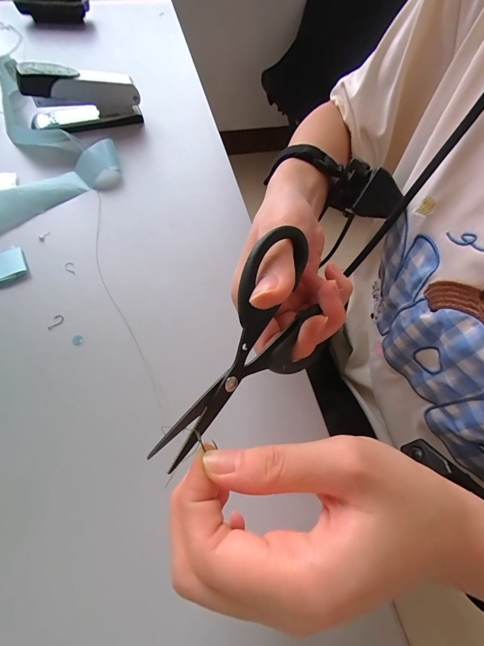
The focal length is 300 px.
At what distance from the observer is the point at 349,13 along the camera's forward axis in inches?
46.60

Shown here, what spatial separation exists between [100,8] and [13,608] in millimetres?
905

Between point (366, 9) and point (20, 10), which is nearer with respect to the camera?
point (20, 10)

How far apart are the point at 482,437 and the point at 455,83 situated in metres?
0.234

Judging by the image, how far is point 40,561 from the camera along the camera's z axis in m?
0.370

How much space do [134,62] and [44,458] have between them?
0.716 metres

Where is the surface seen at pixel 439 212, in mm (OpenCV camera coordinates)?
(126, -71, 191)

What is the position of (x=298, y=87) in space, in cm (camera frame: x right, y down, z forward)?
(23.3, -97.7, 124.1)

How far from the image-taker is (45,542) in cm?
38.0

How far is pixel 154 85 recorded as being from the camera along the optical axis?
66.9 cm

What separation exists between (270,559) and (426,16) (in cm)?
31.7

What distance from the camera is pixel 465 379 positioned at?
0.196 m

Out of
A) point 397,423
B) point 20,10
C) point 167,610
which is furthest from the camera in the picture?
point 20,10

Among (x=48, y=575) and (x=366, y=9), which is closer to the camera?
(x=48, y=575)

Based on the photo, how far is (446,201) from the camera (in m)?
0.186

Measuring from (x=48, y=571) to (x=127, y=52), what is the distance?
82.7cm

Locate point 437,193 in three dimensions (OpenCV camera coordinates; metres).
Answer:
(0.124, -0.082, 0.190)

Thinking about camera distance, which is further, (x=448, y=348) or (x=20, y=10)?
(x=20, y=10)

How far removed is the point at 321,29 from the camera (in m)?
1.153

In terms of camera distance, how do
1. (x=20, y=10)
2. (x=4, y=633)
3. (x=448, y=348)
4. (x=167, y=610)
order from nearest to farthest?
(x=448, y=348), (x=4, y=633), (x=167, y=610), (x=20, y=10)

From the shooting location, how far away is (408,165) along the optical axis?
25.1 cm

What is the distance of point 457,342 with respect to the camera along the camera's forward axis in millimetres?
188

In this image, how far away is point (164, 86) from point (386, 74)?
2.122 feet
